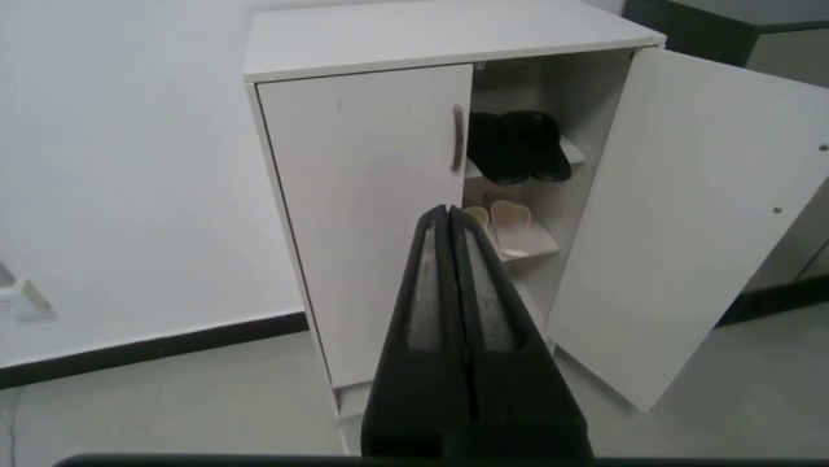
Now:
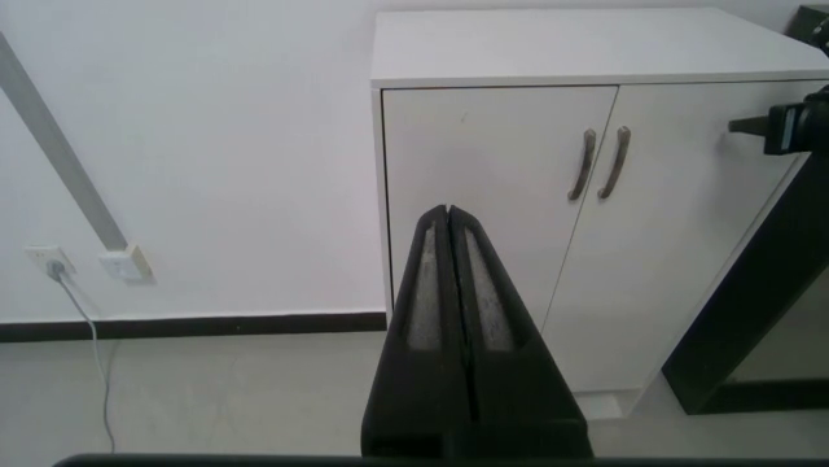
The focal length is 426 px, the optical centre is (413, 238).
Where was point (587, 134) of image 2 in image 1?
[455, 110]
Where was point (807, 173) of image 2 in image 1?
hidden
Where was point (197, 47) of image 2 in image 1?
[64, 59]
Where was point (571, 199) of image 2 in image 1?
[453, 170]
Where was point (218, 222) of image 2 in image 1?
[119, 242]
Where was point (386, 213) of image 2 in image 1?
[282, 204]
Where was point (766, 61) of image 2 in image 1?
[592, 35]
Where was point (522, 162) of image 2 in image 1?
[402, 142]
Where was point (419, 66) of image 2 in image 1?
[289, 60]
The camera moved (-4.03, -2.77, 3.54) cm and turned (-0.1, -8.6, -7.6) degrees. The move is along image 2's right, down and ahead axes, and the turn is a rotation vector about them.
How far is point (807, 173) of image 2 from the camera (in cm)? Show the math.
In image 1: hidden, so can't triangulate
Depth by eye ≈ 58.2 cm
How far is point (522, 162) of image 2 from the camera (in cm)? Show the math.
In image 1: (402, 142)
Lens distortion: small
Corrected for the turn = (402, 142) rotated by (0.1, 8.6, 7.6) degrees = (479, 144)
Shift in x = 479 − 522 = -43 px
Pixels from centre = 479 − 413 = 66 px
Depth = (focal length × move right − pixels from centre × move ahead) ÷ shift = (426 × (-4.03) − 66 × 3.54) ÷ (-43) = (-1716.78 − 233.64) ÷ (-43) = -1950.42 ÷ (-43) = 45.4 cm
